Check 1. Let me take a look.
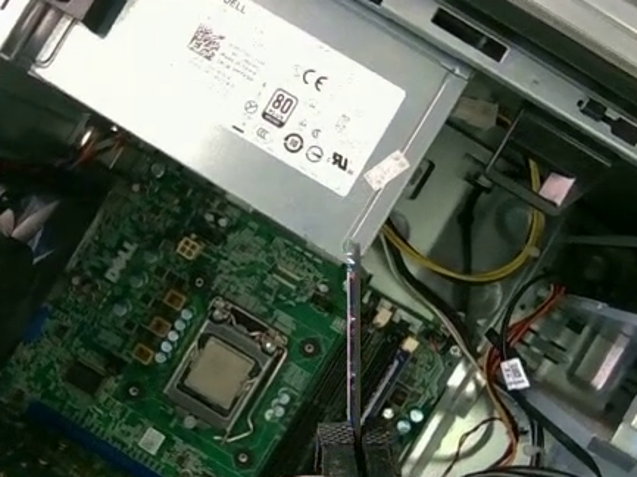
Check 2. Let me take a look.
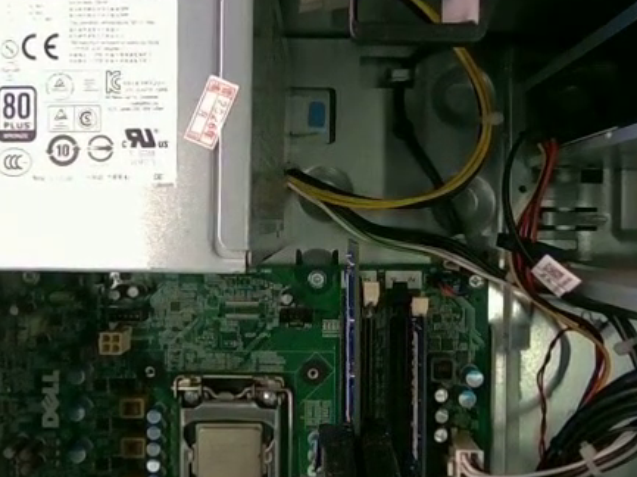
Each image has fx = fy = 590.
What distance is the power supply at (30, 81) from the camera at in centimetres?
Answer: 12.6 centimetres
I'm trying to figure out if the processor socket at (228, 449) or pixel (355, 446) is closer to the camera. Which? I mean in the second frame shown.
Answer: pixel (355, 446)
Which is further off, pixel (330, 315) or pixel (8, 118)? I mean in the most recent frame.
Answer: pixel (330, 315)
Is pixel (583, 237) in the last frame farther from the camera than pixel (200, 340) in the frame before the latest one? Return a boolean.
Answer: false
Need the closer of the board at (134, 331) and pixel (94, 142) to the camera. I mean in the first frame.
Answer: pixel (94, 142)
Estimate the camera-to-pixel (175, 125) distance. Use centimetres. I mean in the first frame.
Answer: 20.3 centimetres
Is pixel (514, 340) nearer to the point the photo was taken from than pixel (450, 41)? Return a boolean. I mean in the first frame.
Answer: false
